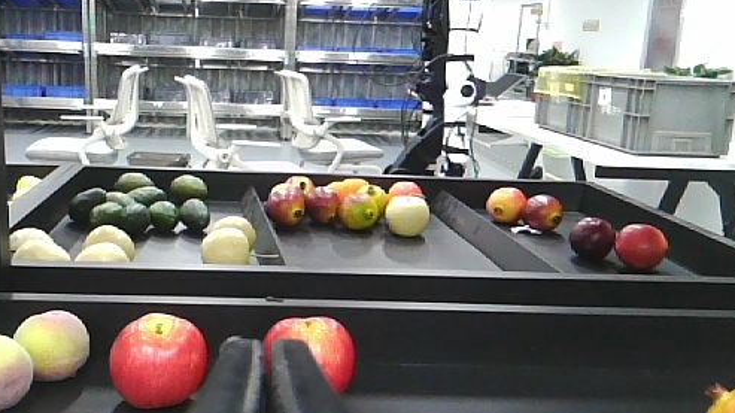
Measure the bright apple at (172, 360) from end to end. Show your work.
Physical span ≈ 9.7 cm
Edges: (109, 360), (207, 360)
Span in the image = 207 - 109 = 98 px
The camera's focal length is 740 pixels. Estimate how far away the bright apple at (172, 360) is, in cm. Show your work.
Distance from the camera = focal length × physical span / span in the image = 740 × 9.7 / 98 = 73.2 cm
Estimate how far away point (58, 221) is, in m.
1.38
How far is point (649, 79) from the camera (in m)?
2.03
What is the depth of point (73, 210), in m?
1.37
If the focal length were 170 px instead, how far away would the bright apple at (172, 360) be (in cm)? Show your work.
Distance from the camera = focal length × physical span / span in the image = 170 × 9.7 / 98 = 16.8 cm
